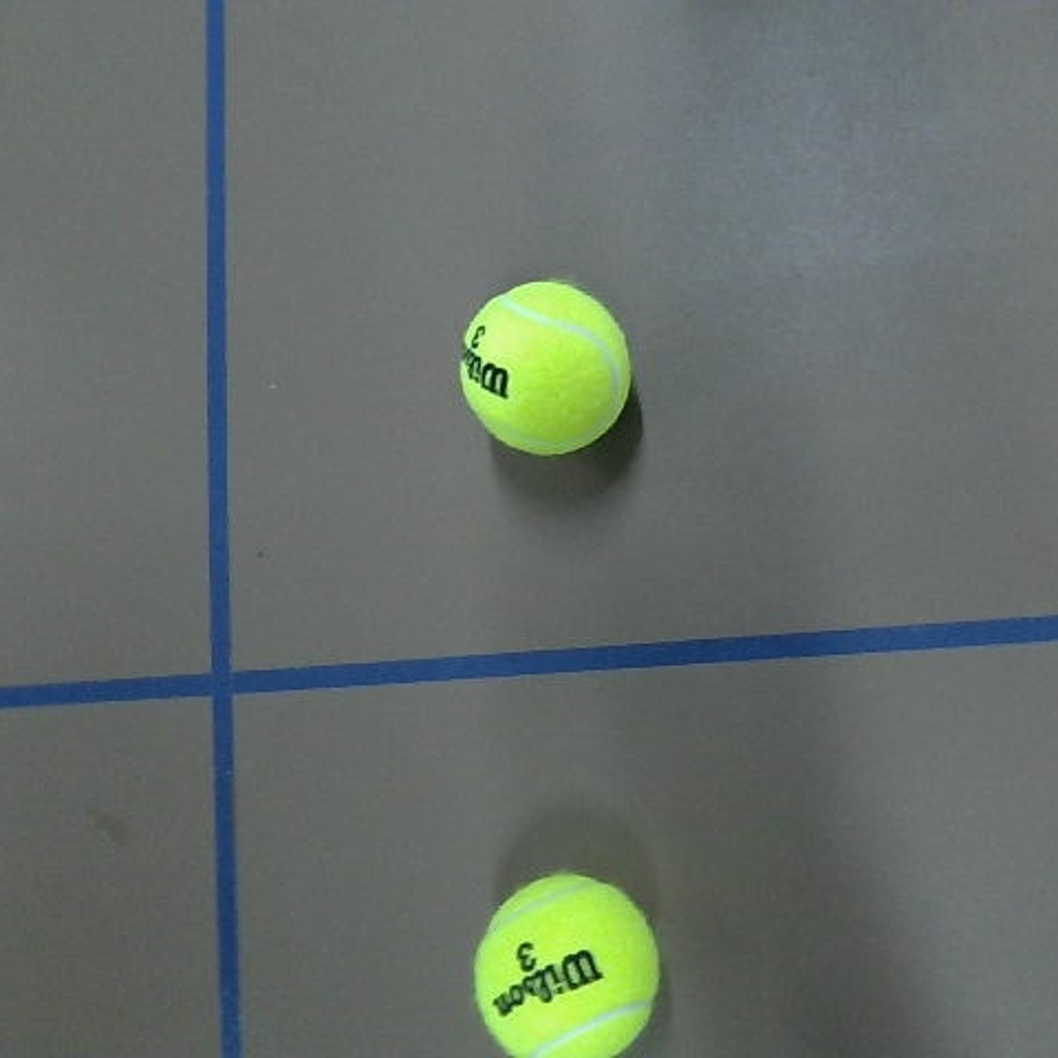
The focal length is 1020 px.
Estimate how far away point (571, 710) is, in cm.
43.1
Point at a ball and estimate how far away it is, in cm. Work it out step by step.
Pixel: (565, 957)
Endpoints: (474, 965), (657, 965)
Apparent size = 657 − 474 = 183 px
True size ≈ 6.7 cm
Distance from the camera = focal length × true size ÷ apparent size = 1020 × 6.7 ÷ 183 = 37.3 cm
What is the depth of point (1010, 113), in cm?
42.4
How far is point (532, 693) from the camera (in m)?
0.435
